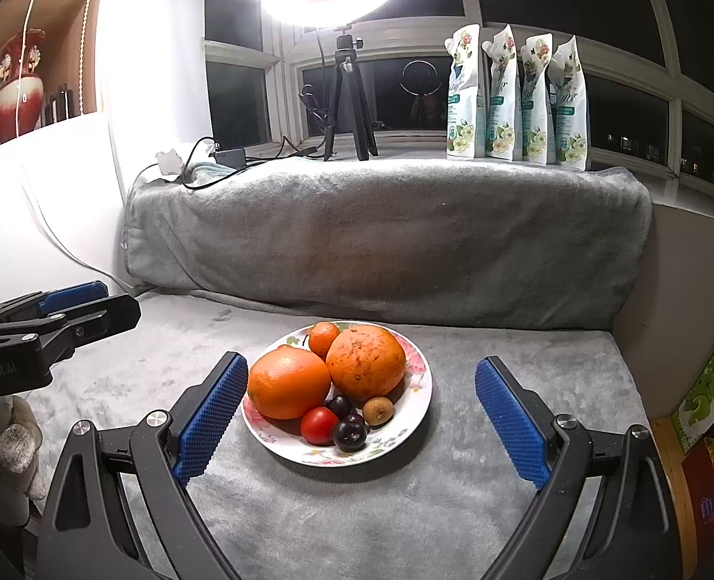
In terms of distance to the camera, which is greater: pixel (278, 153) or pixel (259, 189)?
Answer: Pixel (278, 153).
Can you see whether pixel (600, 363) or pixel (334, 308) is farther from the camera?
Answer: Pixel (334, 308).
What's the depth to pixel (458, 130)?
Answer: Approximately 16.0 inches.
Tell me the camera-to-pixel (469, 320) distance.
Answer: Approximately 13.8 inches.
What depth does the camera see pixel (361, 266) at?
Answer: Approximately 13.9 inches.
